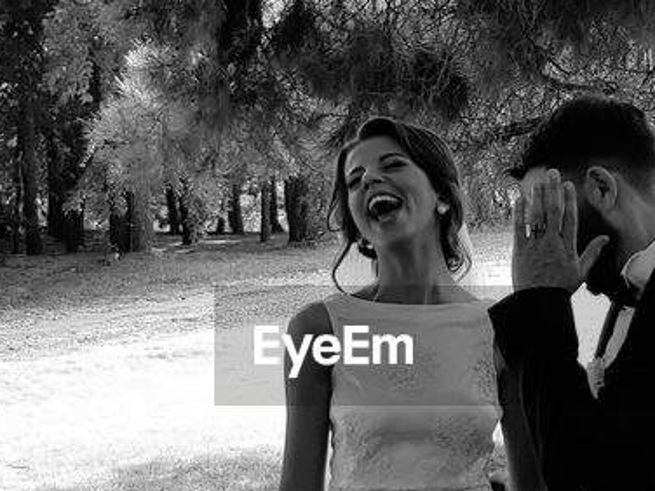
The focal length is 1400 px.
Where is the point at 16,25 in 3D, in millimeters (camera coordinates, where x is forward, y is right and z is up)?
(22341, -4565, 3269)

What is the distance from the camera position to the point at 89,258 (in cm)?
2477

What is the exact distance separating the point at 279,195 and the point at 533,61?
33040 millimetres

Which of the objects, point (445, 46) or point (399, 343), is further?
point (445, 46)

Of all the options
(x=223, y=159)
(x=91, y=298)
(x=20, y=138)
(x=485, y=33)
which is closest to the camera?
(x=485, y=33)

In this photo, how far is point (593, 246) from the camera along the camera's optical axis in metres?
2.14

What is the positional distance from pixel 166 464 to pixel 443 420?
7181mm

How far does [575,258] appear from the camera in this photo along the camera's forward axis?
2.02m

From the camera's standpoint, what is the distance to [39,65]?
72.4 ft

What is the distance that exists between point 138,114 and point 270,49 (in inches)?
71.4

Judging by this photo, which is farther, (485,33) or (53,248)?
(53,248)

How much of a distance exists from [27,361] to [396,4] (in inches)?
348

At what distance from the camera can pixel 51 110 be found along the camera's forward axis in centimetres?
2266

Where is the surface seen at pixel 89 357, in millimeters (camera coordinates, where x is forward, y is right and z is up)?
(14542, -2337, -1141)

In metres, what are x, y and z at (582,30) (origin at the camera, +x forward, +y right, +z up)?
(5.97, 1.09, 0.92)

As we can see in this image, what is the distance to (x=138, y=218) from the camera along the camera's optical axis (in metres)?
25.3

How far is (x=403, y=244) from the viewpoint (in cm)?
242

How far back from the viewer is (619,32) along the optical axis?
6.18 meters

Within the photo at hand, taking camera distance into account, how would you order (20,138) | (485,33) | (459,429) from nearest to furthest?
(459,429)
(485,33)
(20,138)

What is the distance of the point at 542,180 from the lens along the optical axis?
207cm

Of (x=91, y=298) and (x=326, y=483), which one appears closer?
(x=326, y=483)

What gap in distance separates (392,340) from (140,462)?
7.26 meters

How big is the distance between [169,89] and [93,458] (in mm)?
3650
